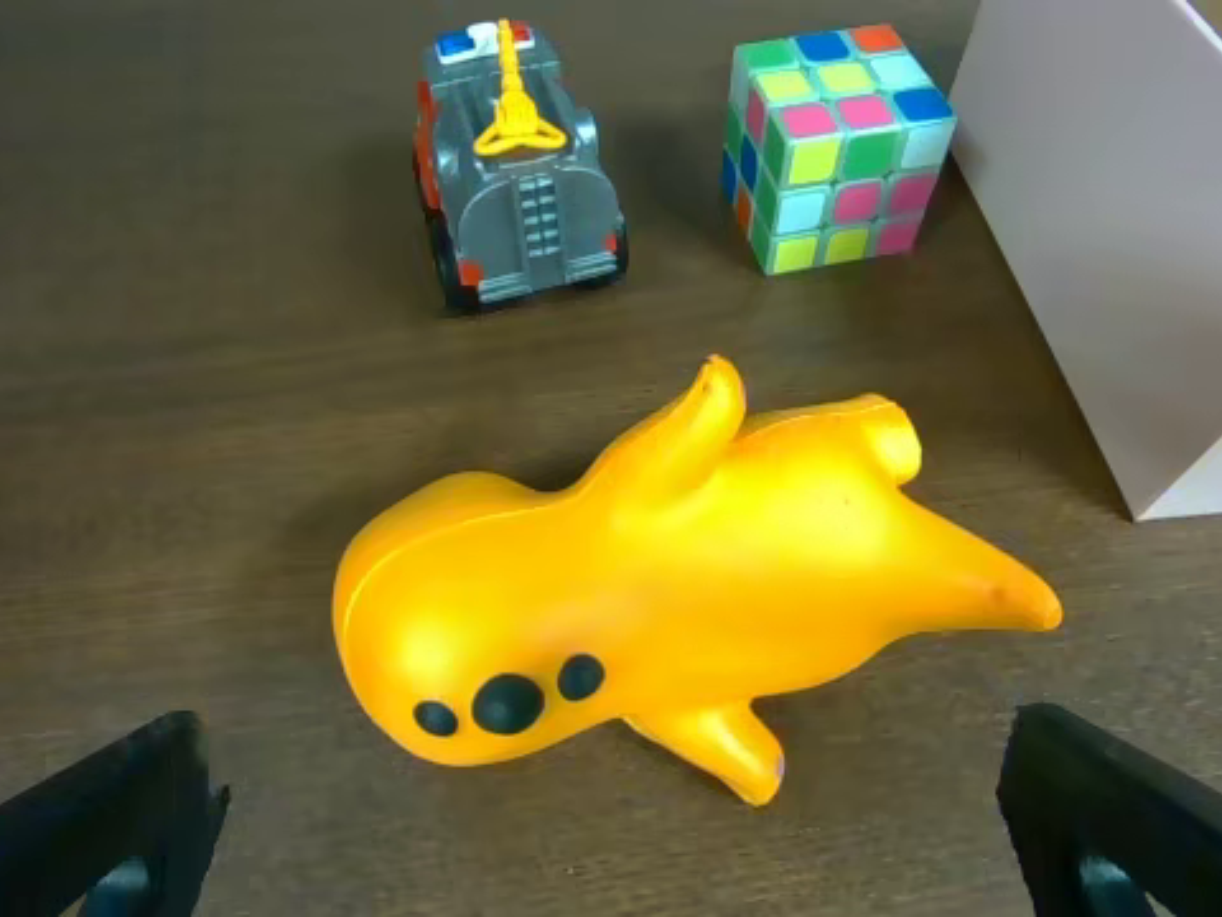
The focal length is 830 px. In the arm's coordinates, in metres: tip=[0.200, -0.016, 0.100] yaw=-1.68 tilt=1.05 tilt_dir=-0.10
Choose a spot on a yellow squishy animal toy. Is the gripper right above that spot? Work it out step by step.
Yellow squishy animal toy: pixel (668, 587)
Going straight down, the gripper lands at: (626, 887)
Offset right in the image: about 0.009 m
Offset up in the image: about 0.046 m
Image right, in the arm's axes = (cos(yaw), sin(yaw)) = (cos(-1.68), sin(-1.68)) = (-0.109, -0.994)
Image up, in the arm's axes = (-sin(yaw), cos(yaw)) = (0.994, -0.109)
Move = offset right * image right + offset up * image up = 0.009 * (-0.109, -0.994) + 0.046 * (0.994, -0.109) = (0.045, -0.014) m
New position = tip + move = (0.200, -0.016) + (0.045, -0.014) = (0.245, -0.030) m
Length of the move = sqrt(0.045^2 + (-0.014)^2) = 0.047 m
Lined up (within 0.02 m)? 0.047 >= 0.02, so no
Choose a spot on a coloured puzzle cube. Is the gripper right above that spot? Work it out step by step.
Coloured puzzle cube: pixel (833, 146)
Going straight down, the gripper lands at: (626, 887)
Offset right in the image: about 0.063 m
Offset up in the image: about 0.196 m
Image right, in the arm's axes = (cos(yaw), sin(yaw)) = (cos(-1.68), sin(-1.68)) = (-0.109, -0.994)
Image up, in the arm's axes = (-sin(yaw), cos(yaw)) = (0.994, -0.109)
Move = offset right * image right + offset up * image up = 0.063 * (-0.109, -0.994) + 0.196 * (0.994, -0.109) = (0.188, -0.084) m
New position = tip + move = (0.200, -0.016) + (0.188, -0.084) = (0.388, -0.100) m
Length of the move = sqrt(0.188^2 + (-0.084)^2) = 0.206 m
Lined up (within 0.02 m)? 0.206 >= 0.02, so no
